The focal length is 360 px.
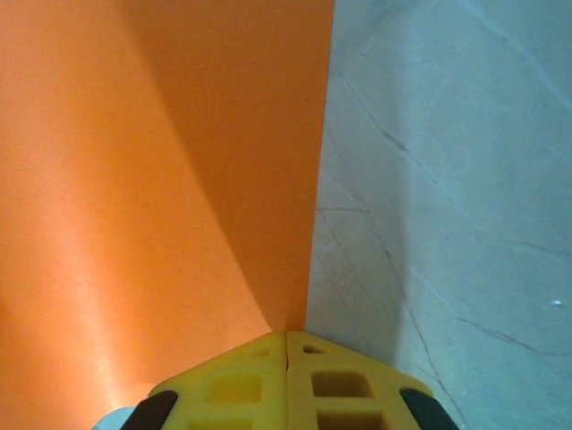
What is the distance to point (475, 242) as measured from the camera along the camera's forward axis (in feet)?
0.183

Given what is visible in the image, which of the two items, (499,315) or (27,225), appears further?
(27,225)

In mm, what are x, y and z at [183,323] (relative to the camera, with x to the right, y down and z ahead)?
(-30, 32, 103)

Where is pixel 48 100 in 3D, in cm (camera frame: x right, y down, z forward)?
(-5.9, -2.8, 8.7)

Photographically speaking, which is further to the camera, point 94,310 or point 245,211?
point 94,310

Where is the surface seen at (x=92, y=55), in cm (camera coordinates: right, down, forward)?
(-4.4, -3.6, 7.9)

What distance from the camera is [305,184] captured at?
0.073 m

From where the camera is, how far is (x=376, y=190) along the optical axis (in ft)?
0.210

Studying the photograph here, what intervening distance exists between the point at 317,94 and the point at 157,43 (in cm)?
3.6

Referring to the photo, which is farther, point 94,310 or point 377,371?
point 94,310

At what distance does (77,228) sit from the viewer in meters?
0.102

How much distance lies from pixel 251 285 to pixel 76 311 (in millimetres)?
69

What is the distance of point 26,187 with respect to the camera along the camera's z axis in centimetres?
10.0

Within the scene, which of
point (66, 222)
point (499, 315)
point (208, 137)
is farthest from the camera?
point (66, 222)

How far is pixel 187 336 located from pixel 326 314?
0.155 ft

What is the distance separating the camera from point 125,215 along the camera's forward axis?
9.4 centimetres

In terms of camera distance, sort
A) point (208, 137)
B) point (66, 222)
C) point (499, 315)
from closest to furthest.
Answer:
point (499, 315), point (208, 137), point (66, 222)

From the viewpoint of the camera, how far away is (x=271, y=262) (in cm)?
8.4

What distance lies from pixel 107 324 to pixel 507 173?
119mm

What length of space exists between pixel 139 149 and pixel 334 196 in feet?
0.160

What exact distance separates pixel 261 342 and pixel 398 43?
67mm

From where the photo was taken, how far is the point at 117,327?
11.5 centimetres

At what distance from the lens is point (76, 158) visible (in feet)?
0.302
